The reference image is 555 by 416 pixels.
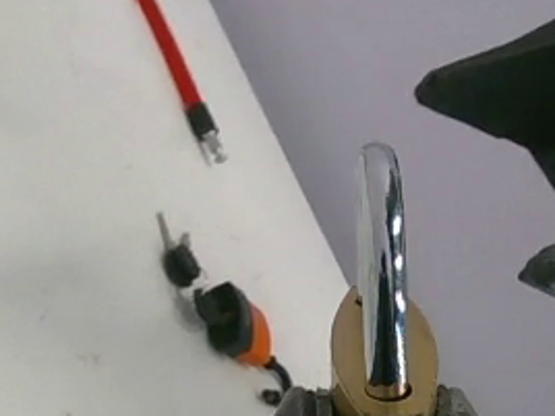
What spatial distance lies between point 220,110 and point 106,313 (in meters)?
0.311

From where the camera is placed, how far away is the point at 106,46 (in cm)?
58.5

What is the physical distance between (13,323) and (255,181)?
0.347 meters

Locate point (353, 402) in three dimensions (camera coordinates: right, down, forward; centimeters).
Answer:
(1.1, 2.8, 11.5)

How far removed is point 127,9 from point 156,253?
0.749 feet

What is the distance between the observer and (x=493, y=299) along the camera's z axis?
0.757 meters

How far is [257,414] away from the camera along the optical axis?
0.506 m

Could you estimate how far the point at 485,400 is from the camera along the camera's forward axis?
760mm

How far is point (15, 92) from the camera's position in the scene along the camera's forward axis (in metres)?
0.467

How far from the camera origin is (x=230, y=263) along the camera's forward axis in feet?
1.907

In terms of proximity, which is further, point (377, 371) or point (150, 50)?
point (150, 50)

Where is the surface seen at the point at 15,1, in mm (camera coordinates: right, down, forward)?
(-151, -119, 516)

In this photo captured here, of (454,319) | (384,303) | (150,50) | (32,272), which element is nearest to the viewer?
(384,303)

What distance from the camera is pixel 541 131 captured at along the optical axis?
355mm

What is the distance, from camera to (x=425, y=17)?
78.4 cm

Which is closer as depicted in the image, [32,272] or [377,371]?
[377,371]

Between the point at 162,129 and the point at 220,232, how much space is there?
0.082 metres

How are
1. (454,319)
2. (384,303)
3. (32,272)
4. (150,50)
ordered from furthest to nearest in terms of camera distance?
(454,319) → (150,50) → (32,272) → (384,303)

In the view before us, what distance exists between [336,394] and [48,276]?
1.018 ft

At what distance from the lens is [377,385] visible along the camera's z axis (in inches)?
4.47

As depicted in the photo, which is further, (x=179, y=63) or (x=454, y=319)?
(x=454, y=319)

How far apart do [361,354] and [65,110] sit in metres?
0.408

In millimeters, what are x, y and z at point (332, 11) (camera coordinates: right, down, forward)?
(56, -189, 819)
